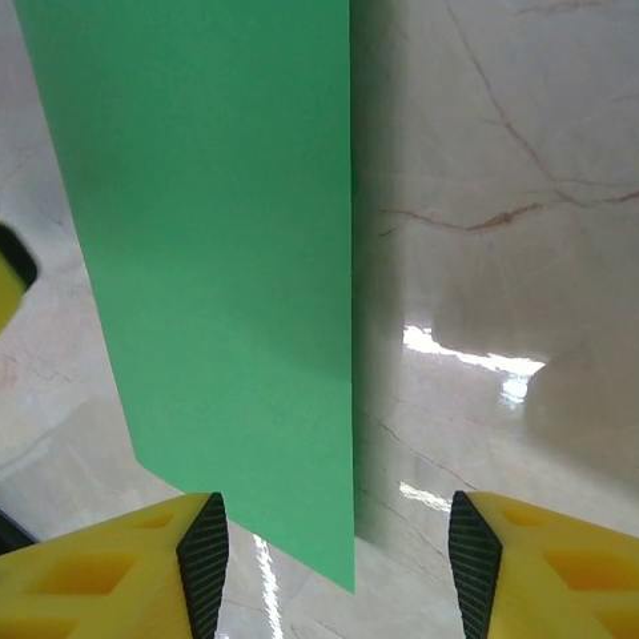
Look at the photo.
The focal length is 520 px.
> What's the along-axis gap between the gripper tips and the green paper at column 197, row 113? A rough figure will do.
6 cm.
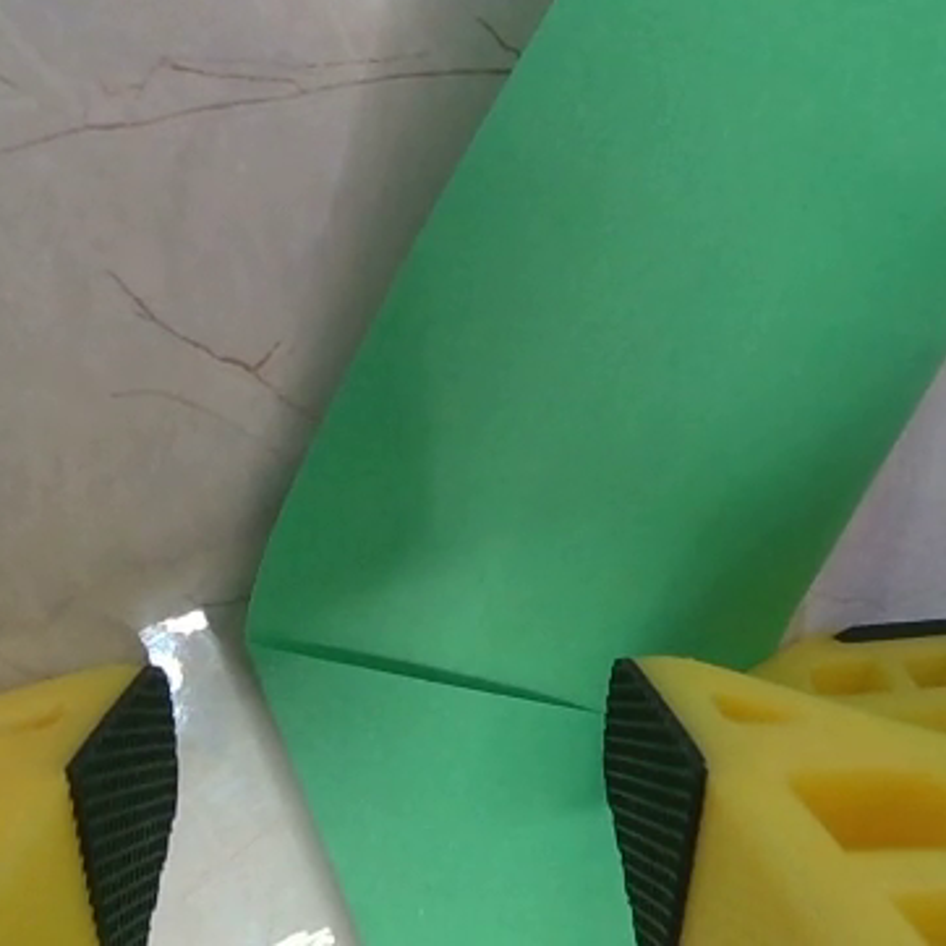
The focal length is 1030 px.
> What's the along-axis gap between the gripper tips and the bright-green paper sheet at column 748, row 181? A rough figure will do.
5 cm.
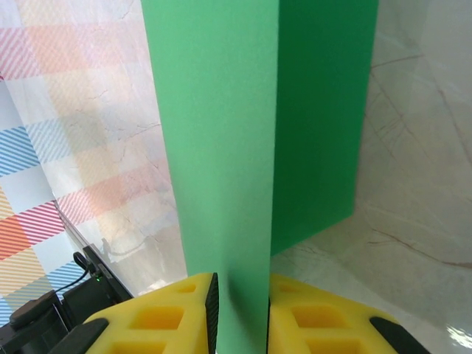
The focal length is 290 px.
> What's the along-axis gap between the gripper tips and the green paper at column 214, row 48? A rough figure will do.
1 cm.
